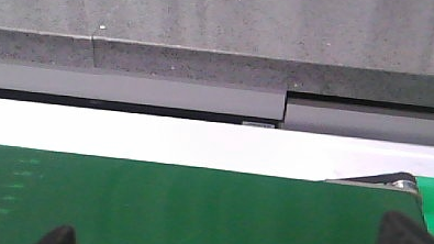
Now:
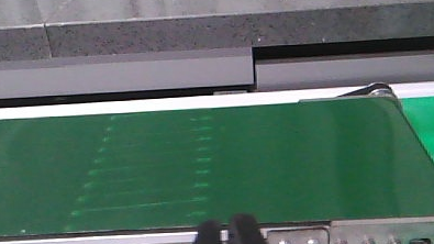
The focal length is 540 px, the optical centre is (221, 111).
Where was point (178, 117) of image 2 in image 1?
[210, 178]
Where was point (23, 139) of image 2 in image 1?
[64, 178]
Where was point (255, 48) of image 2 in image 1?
[290, 92]
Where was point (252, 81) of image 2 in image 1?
[280, 118]
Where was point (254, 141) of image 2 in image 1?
[278, 224]
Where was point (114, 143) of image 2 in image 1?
[148, 201]
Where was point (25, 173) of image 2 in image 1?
[65, 223]
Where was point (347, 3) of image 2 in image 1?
[388, 66]
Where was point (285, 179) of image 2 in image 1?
out of view
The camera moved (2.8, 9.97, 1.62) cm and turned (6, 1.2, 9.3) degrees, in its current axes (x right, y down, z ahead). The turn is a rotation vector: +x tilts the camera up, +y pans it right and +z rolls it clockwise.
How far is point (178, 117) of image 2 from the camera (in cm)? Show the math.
Same point in image 1: (210, 178)
Lens distortion: small
Corrected for the turn = (210, 178) rotated by (-6, -1.2, -9.3) degrees = (214, 238)
Parallax in y = 238 - 117 = 121 px
Pixels from centre = 238 - 111 = 127 px
Depth = (focal length * move down - pixels from centre * move ahead) / parallax = (540 * 9.97 - 127 * 1.62) / 121 = (5383.8 - 205.74) / 121 = 5178.06 / 121 = 42.8 cm
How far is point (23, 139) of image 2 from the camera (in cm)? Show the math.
Same point in image 1: (64, 178)
Lens distortion: small
Corrected for the turn = (64, 178) rotated by (-6, -1.2, -9.3) degrees = (66, 263)
Parallax in y = 263 - 139 = 124 px
Pixels from centre = 263 - 111 = 152 px
Depth = (focal length * move down - pixels from centre * move ahead) / parallax = (540 * 9.97 - 152 * 1.62) / 124 = (5383.8 - 246.24) / 124 = 5137.56 / 124 = 41.4 cm
